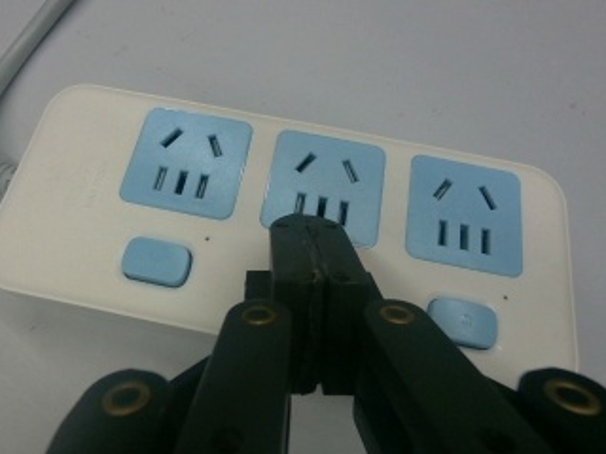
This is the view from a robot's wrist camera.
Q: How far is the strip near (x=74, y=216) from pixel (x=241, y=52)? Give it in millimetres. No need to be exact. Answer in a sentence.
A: The direct distance between the strip near (x=74, y=216) and pixel (x=241, y=52) works out to 105 mm.
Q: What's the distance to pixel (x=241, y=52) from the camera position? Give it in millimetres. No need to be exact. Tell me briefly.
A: Pixel (x=241, y=52) appears at a camera distance of 177 mm.
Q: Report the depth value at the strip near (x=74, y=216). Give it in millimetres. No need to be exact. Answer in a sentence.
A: The camera sees the strip near (x=74, y=216) at a depth of 112 mm.
